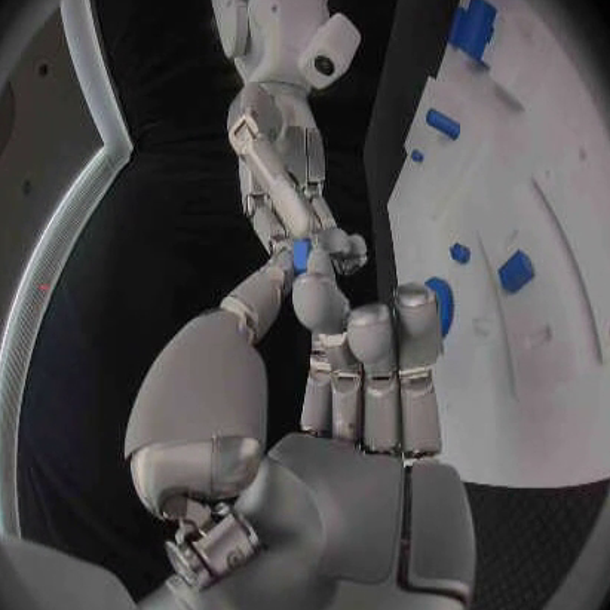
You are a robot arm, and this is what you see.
extra depth of the spot at pixel [380, 279] over the spot at pixel [429, 159]: 23.2 cm
extra depth of the spot at pixel [413, 256] over the spot at pixel [434, 281]: 7.9 cm
extra depth of the spot at pixel [374, 126] over the spot at pixel [423, 248]: 25.4 cm
